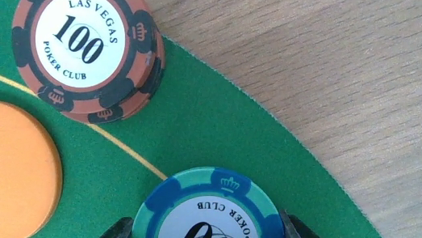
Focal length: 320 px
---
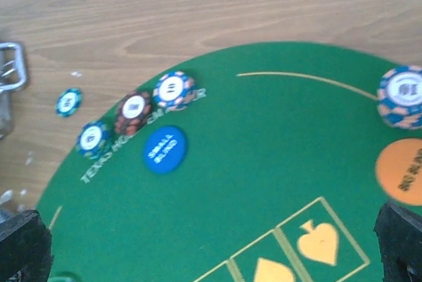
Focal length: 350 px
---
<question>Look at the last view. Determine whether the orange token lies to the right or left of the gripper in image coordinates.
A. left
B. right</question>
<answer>B. right</answer>
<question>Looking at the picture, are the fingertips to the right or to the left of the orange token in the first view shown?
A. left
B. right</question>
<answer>B. right</answer>
